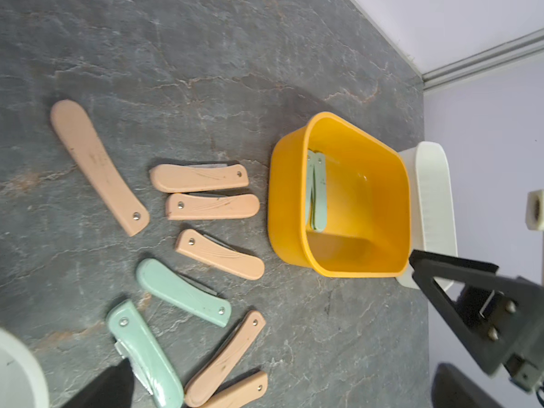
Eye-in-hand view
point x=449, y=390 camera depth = 8.5 cm.
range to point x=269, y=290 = 34.0 cm.
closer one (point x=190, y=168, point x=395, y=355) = Point x=190, y=168.
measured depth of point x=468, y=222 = 68.4 cm.
